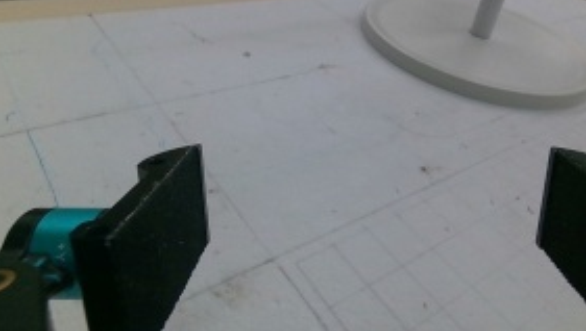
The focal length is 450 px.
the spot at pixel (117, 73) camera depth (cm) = 27.8
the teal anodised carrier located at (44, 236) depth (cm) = 7.9
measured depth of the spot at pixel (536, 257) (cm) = 20.2
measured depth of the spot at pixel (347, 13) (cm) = 42.5
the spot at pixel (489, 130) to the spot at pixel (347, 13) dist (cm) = 19.9
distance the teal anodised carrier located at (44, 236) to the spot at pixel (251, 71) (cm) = 23.9
